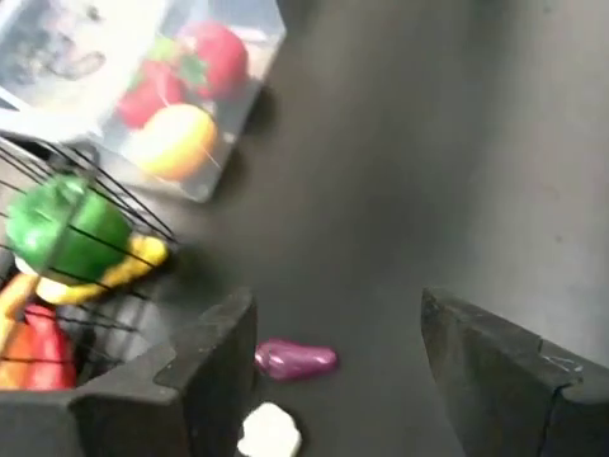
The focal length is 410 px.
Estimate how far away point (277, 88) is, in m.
0.40
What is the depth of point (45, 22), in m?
0.36
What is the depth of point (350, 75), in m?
0.37
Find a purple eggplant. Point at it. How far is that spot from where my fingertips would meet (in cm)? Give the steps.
Where the fingertips would meet: pixel (341, 304), depth ≈ 11.0 cm
Purple eggplant: pixel (289, 361), depth ≈ 27.6 cm
Ahead = object depth - fingertip depth = 27.6 - 11.0 = 16.6 cm
Right of the fingertips ≈ -1.9 cm
Down from the fingertips ≈ 6.8 cm
Total distance = √(ahead² + right² + down²) = √(16.6² + (-1.9)² + 6.8²) = 18.0 cm
